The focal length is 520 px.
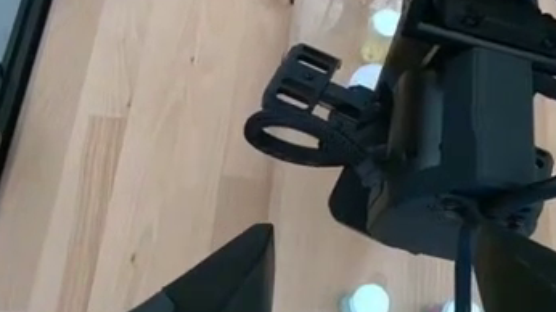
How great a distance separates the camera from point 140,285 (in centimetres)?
45.7

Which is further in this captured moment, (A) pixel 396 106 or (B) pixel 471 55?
(A) pixel 396 106

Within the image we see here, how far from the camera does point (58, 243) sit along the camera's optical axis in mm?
463

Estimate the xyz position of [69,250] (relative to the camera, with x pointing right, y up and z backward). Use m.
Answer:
(-0.178, -0.081, -0.462)

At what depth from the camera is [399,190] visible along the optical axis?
18.6cm

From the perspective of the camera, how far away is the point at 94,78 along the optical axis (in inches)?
20.20

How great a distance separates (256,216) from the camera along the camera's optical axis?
0.483 metres

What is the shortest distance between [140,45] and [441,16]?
40.1 centimetres

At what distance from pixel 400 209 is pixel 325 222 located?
255 millimetres

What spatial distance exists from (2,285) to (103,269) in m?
0.082

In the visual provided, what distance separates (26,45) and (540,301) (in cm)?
53.8

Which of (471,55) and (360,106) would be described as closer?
(471,55)

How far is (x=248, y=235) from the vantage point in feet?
0.319

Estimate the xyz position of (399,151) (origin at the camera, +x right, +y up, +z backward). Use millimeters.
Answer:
(46, 1, -193)

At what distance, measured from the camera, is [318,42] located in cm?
49.3

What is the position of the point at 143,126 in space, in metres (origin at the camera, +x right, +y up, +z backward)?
(-0.125, 0.028, -0.502)

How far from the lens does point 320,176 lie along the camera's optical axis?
0.453 m

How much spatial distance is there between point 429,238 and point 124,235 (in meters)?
0.331

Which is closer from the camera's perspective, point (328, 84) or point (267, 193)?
point (328, 84)

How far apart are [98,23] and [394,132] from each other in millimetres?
416

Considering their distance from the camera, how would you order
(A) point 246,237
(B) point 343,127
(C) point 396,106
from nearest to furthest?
(A) point 246,237
(C) point 396,106
(B) point 343,127

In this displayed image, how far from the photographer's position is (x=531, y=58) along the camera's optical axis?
18.0cm

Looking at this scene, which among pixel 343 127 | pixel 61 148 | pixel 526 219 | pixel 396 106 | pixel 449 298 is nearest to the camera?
pixel 526 219
